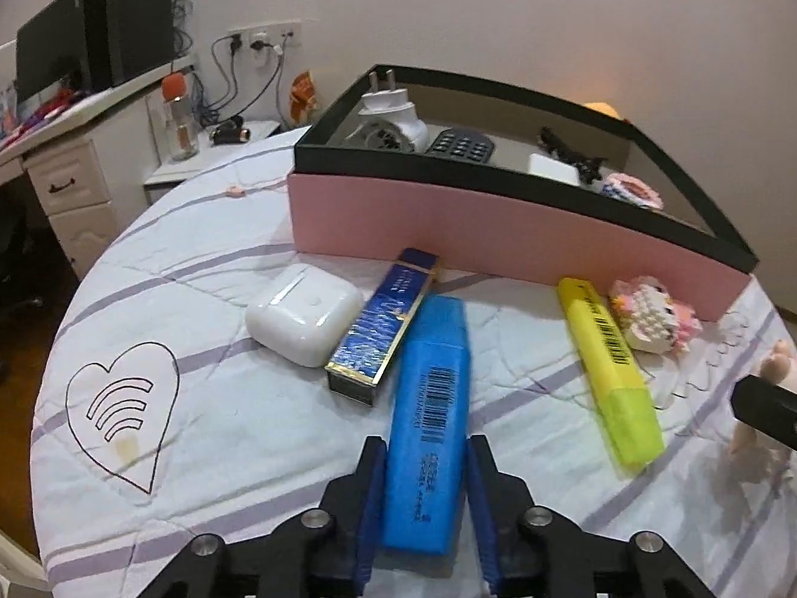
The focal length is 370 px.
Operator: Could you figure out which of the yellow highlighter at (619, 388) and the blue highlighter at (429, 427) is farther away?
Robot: The yellow highlighter
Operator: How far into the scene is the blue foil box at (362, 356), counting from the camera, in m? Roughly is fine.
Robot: ~0.13 m
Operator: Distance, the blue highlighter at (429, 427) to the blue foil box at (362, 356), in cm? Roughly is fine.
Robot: ~4 cm
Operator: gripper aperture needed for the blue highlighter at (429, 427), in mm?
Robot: ~24 mm
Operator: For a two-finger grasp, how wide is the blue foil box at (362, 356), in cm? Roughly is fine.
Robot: ~2 cm
